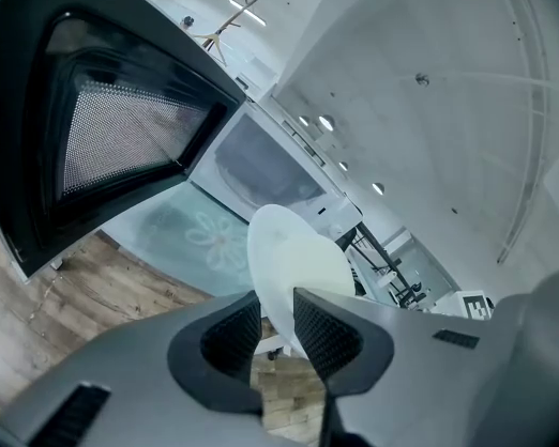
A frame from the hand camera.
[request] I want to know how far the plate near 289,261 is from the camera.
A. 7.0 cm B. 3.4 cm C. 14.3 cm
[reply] C.
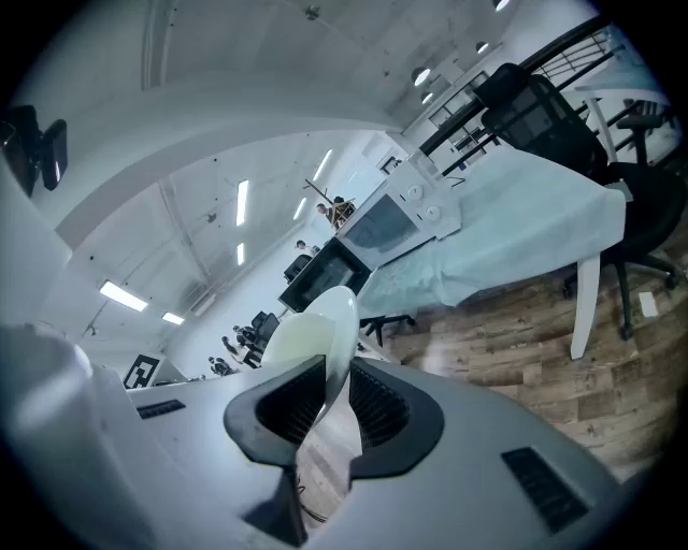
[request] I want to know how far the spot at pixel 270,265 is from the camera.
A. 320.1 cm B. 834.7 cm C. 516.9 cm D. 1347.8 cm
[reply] C.
